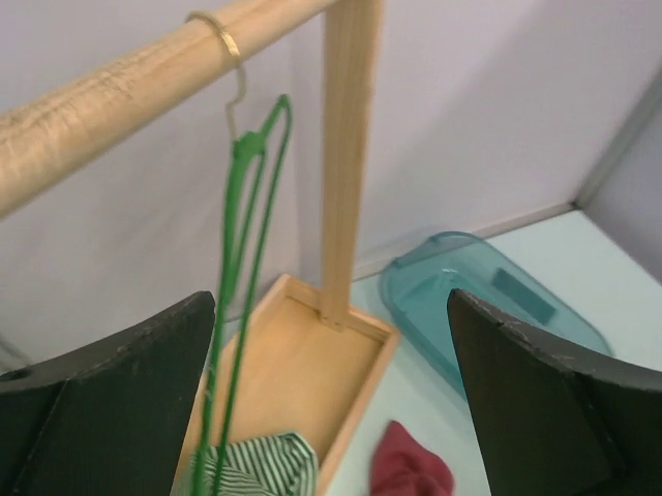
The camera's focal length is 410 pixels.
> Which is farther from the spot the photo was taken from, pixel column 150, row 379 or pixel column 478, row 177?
pixel column 478, row 177
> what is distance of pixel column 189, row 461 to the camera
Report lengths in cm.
52.5 cm
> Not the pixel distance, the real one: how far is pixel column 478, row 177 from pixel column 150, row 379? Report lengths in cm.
74.8 cm
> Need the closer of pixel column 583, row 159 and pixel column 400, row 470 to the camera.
pixel column 400, row 470
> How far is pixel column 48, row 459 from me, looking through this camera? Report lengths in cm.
6.6 cm
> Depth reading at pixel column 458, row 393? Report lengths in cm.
65.0 cm
